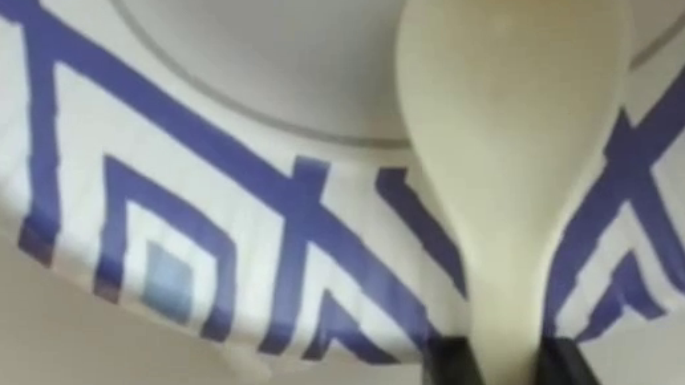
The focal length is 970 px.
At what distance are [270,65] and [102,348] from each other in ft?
0.323

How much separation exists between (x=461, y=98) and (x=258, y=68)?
0.037 metres

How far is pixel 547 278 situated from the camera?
0.565 ft

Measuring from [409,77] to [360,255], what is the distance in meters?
0.035

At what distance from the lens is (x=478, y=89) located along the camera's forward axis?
6.60 inches

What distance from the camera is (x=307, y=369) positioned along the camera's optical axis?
0.246 metres

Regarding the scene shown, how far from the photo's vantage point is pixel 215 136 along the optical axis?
176mm

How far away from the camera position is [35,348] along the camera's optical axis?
9.40 inches

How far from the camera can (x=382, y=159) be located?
0.187 metres

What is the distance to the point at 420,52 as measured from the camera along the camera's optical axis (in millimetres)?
169

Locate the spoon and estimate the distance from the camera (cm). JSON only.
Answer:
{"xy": [515, 69], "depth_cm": 16.6}

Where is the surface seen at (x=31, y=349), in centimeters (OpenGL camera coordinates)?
(-7.8, -3.9, -23.9)

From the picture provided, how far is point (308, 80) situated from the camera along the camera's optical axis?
181mm

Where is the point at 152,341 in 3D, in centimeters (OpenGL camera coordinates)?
(-4.7, -3.7, -23.7)

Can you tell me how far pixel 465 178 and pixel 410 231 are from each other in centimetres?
2.2

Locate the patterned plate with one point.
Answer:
(183, 149)
